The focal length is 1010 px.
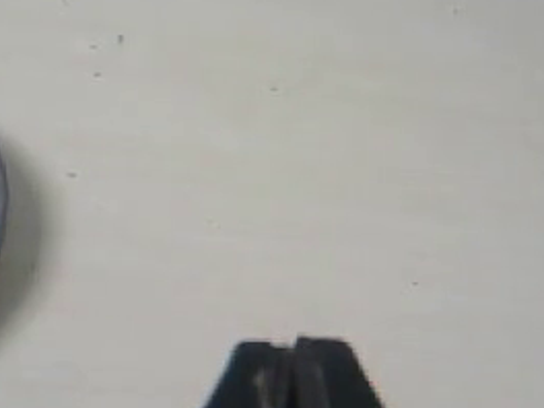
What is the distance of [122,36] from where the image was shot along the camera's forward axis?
1.697 feet

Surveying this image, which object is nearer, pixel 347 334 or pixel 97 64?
pixel 347 334

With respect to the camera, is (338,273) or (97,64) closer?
(338,273)

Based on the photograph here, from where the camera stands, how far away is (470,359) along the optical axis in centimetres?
37.3

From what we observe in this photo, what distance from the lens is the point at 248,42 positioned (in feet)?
1.739

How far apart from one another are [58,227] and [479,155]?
0.198 m

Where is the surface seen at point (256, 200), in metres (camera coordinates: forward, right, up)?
(0.428, -0.006, 0.001)

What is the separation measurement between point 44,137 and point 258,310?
133 mm

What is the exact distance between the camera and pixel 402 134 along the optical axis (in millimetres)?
481

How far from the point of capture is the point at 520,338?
0.384 m

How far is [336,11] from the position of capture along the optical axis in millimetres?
569

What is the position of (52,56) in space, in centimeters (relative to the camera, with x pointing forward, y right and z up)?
(49.3, -10.7, 7.2)

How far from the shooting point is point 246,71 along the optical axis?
506mm

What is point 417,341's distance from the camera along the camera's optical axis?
1.236 feet

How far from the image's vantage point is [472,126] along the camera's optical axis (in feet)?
1.625

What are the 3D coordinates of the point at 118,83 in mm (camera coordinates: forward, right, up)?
(483, -73, 58)

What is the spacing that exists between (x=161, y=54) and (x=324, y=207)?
13.4 centimetres

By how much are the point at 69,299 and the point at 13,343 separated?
0.090 feet

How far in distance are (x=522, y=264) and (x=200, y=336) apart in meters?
0.140

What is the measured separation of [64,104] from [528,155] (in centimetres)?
21.9
